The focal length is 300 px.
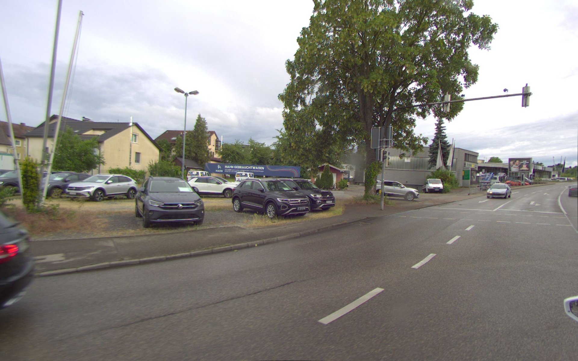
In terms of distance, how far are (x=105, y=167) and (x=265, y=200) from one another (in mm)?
34172

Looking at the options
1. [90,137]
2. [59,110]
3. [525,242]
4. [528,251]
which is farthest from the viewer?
[90,137]

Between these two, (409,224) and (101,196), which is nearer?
(409,224)

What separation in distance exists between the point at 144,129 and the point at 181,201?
4123 centimetres

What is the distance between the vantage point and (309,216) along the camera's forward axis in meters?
12.3

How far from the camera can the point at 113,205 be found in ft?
47.0

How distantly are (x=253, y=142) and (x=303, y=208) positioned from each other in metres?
68.2

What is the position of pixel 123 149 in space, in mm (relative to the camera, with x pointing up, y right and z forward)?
(4430, -23048, 40667)

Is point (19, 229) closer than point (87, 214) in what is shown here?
Yes

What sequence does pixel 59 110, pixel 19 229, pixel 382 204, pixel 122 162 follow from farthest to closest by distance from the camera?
pixel 122 162
pixel 382 204
pixel 59 110
pixel 19 229

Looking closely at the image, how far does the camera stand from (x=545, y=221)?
483 inches

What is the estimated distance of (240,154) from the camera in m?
63.3

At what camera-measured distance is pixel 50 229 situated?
10.8ft

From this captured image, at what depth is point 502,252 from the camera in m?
6.84

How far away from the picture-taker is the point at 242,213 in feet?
42.1

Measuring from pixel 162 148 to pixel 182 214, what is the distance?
53724 millimetres

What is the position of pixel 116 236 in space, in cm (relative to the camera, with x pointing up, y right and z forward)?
(-129, -432, 735)

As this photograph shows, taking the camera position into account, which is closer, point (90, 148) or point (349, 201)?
point (349, 201)

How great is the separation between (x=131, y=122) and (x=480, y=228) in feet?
146

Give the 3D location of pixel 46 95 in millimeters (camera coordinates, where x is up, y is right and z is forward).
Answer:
(2368, -6923, 8373)

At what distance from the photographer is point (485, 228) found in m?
10.4

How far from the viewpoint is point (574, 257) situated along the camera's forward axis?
21.0 ft

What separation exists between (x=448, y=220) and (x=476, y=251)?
560 centimetres
